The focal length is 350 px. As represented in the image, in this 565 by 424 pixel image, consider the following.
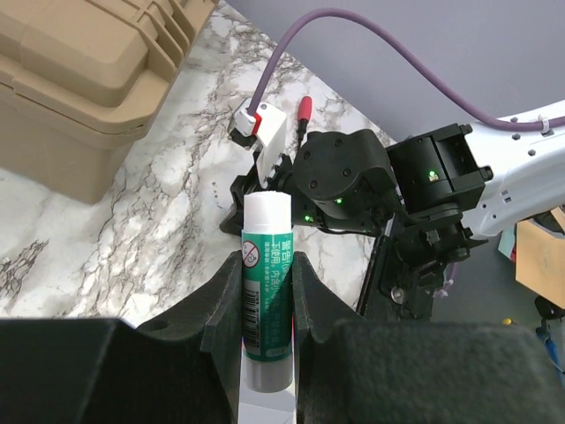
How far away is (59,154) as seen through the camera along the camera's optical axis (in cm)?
30.2

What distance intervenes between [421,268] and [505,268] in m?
0.311

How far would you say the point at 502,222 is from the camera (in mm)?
435

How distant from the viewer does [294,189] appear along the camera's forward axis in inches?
13.95

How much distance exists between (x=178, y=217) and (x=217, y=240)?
0.057 metres

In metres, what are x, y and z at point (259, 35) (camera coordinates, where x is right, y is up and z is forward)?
(-0.051, 0.358, 0.683)

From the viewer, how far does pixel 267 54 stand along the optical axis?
0.667 meters

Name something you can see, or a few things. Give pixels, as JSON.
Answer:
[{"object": "green-labelled white glue stick", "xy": [265, 300]}]

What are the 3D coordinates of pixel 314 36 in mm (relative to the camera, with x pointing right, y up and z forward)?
(58, 359, 689)

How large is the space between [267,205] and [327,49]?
26.47 inches

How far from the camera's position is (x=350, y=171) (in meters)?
0.262

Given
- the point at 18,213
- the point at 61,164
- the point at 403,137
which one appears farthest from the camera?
the point at 403,137

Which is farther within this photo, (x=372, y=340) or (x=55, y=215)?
(x=55, y=215)

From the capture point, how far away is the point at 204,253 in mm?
437

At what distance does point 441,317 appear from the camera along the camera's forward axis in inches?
23.36

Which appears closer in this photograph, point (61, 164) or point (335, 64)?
point (61, 164)

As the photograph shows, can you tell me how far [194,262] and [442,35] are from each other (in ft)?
1.891

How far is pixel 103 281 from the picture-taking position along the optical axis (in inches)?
14.47
